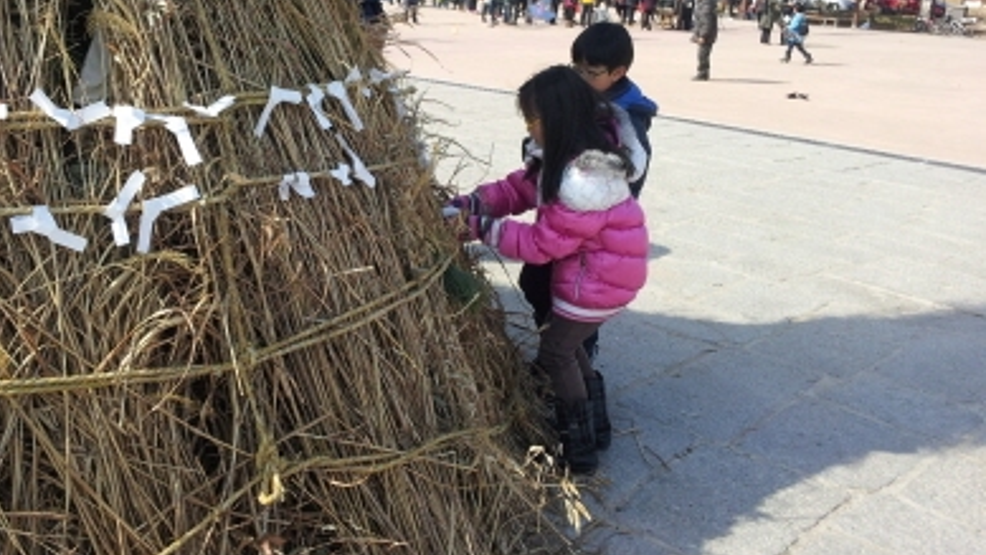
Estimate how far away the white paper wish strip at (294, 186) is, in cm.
247.5
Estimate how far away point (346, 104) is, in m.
2.699
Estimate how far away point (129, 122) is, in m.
2.256
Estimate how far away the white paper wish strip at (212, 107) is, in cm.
236.1
